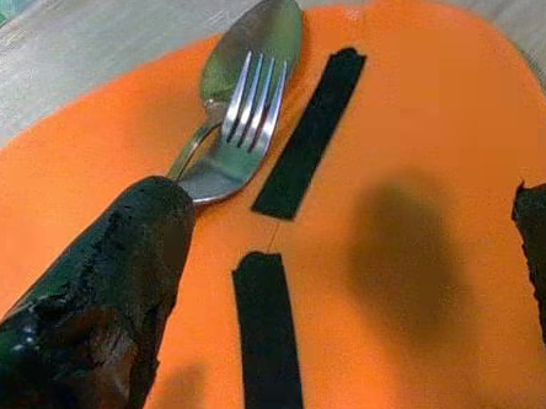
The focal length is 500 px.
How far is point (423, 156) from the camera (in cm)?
16.9
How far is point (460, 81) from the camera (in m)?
0.18
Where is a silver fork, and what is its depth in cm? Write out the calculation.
Pixel: (231, 161)
Opposite edges: (202, 204), (275, 70)
Apparent span = sqrt((275 - 202)^2 + (204 - 70)^2) = 153 px
Actual span ≈ 5.8 cm
Distance from the camera = focal length * actual span / apparent span = 500 * 5.8 / 153 = 19.0 cm
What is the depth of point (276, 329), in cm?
15.0
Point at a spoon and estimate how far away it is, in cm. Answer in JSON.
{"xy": [267, 28], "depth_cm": 20.6}
